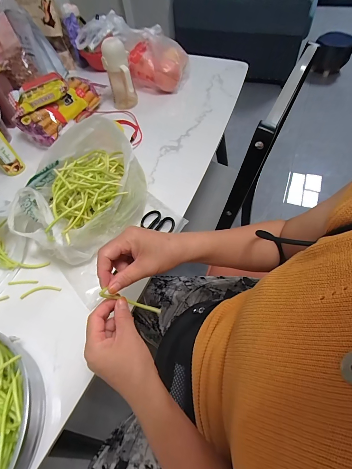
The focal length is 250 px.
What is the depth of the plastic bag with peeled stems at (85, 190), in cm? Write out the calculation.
Opposite edges: (124, 134), (43, 250)
Physical size ≈ 28.6 cm
Size in the image = √((124 - 43)² + (250 - 134)²) = 141 px
Depth = focal length × physical size / size in the image = 250 × 28.6 / 141 = 50.7 cm
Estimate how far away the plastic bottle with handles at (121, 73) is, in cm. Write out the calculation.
Opposite edges: (110, 36), (126, 109)
Physical size ≈ 21.3 cm
Size in the image = √((126 - 110)² + (109 - 36)²) = 75 px
Depth = focal length × physical size / size in the image = 250 × 21.3 / 75 = 71.0 cm
